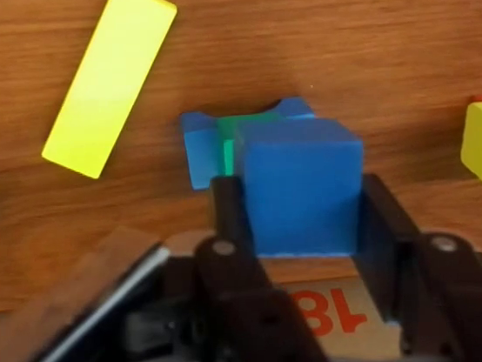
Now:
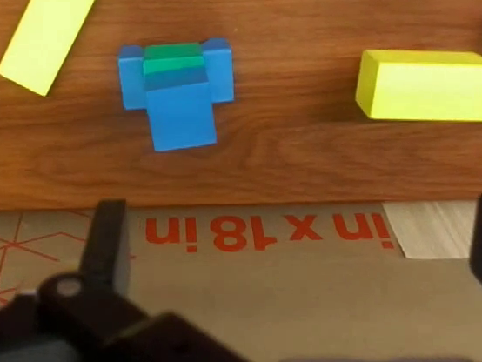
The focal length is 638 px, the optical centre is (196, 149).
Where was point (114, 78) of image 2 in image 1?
[175, 151]
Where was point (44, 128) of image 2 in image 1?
[96, 212]
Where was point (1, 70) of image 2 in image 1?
[46, 152]
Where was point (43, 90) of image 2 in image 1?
[94, 172]
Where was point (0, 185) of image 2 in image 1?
[47, 279]
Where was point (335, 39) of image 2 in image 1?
[425, 89]
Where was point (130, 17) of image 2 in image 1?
[190, 82]
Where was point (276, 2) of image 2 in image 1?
[356, 52]
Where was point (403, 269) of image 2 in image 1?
out of view
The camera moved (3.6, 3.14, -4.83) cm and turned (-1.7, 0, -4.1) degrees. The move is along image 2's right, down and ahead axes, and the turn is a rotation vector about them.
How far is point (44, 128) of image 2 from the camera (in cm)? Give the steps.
In image 1: (96, 212)
Lens distortion: small
Without the rotation = (96, 212) rotated by (1.7, 0, 4.1) degrees = (93, 186)
Disparity in y = 186 - 128 = 58 px
Pixels from centre = 186 - 149 = 37 px
Depth = (focal length * move down - pixels from centre * move ahead) / disparity = (638 * 3.14 - 37 * (-4.83)) / 58 = (2003.32 - (-178.71)) / 58 = 2182.03 / 58 = 37.6 cm
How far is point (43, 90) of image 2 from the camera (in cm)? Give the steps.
In image 1: (94, 172)
Lens distortion: small
Without the rotation = (94, 172) rotated by (1.7, 0, 4.1) degrees = (93, 146)
Disparity in y = 146 - 90 = 56 px
Pixels from centre = 146 - 149 = -3 px
Depth = (focal length * move down - pixels from centre * move ahead) / disparity = (638 * 3.14 - (-3) * (-4.83)) / 56 = (2003.32 - 14.49) / 56 = 1988.83 / 56 = 35.5 cm
